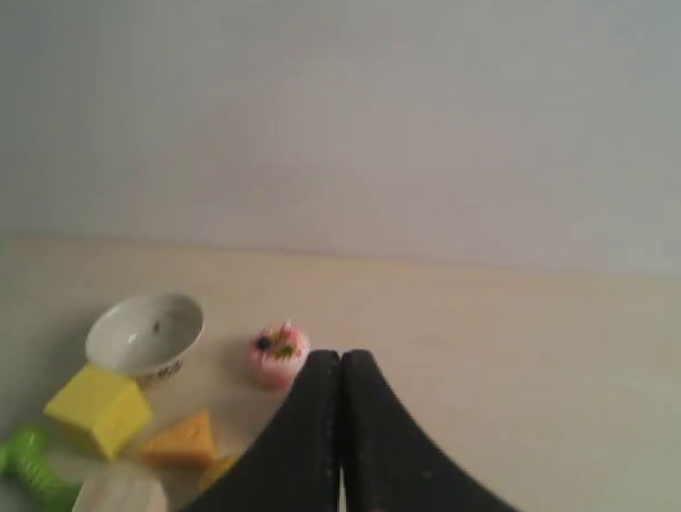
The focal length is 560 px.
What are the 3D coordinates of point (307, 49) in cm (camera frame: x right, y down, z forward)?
(-3.5, -21.7, 58.0)

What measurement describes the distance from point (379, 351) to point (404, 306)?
0.08 metres

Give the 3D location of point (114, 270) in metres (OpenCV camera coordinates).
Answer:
(-0.314, 0.019, 0.779)

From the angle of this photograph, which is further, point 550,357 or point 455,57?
point 550,357

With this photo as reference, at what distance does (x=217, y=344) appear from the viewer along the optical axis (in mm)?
653

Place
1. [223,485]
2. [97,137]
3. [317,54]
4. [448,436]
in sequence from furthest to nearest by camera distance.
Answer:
[97,137] > [317,54] > [448,436] > [223,485]

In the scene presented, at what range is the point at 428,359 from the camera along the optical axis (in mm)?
611

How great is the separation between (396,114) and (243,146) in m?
0.20

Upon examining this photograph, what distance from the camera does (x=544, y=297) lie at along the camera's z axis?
2.202ft

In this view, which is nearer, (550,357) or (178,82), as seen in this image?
(550,357)

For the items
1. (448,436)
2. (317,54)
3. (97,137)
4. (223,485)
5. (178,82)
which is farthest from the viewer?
(97,137)

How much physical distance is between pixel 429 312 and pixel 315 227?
19.1 cm

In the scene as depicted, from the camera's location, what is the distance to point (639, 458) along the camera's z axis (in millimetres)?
504

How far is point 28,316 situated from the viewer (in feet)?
2.35

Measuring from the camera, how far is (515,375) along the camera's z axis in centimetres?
58.5

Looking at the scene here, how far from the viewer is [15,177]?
0.80 metres

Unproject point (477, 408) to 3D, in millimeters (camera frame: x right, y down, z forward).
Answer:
(135, 149, 557)

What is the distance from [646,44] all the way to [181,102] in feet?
1.61

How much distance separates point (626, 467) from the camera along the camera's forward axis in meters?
0.50

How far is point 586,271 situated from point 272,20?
0.47 m

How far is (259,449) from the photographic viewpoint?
80mm

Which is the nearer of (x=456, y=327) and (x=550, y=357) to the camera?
(x=550, y=357)

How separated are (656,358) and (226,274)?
0.52 metres
